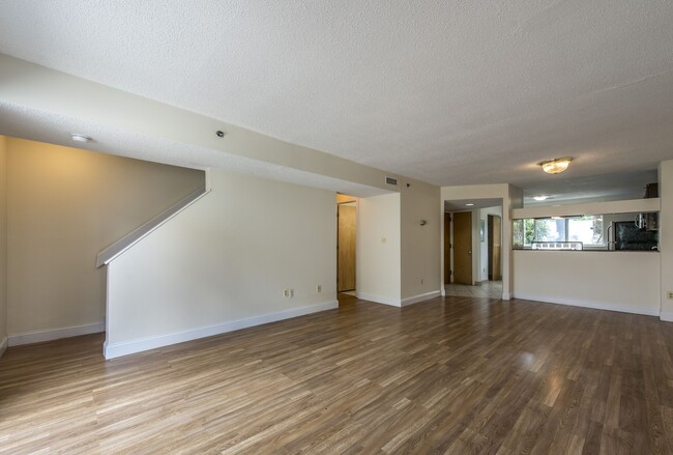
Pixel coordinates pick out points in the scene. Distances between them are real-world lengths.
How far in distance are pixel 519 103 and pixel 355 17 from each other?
1891mm

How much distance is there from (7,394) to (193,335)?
160cm

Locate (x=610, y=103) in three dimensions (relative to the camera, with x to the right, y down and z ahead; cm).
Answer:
(255, -116, 258)

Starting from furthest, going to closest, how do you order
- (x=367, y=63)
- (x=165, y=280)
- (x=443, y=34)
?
(x=165, y=280) → (x=367, y=63) → (x=443, y=34)

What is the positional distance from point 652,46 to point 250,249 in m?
4.48

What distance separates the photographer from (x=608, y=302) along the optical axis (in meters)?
5.35

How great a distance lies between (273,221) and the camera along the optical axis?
459 cm

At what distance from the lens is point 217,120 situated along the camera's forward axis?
3072 mm

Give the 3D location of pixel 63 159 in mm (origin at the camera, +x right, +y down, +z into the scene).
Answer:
(-3758, -941, 3822)

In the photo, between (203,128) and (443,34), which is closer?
(443,34)

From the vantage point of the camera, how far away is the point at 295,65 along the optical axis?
2.09 m

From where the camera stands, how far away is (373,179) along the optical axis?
501 centimetres

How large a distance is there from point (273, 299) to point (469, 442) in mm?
3342

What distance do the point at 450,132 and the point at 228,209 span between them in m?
3.17

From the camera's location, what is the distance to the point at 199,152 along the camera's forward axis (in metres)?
3.16

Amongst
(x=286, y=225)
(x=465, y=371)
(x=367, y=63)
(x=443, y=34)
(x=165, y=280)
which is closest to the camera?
(x=443, y=34)

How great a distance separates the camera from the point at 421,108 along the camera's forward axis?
2.74m

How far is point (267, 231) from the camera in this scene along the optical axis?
4.51 m

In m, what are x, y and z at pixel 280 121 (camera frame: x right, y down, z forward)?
(-0.63, -1.17, 3.07)

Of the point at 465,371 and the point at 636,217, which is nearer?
the point at 465,371

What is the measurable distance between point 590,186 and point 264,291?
794 centimetres

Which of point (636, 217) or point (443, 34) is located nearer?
point (443, 34)

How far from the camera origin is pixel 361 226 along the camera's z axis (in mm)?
6367
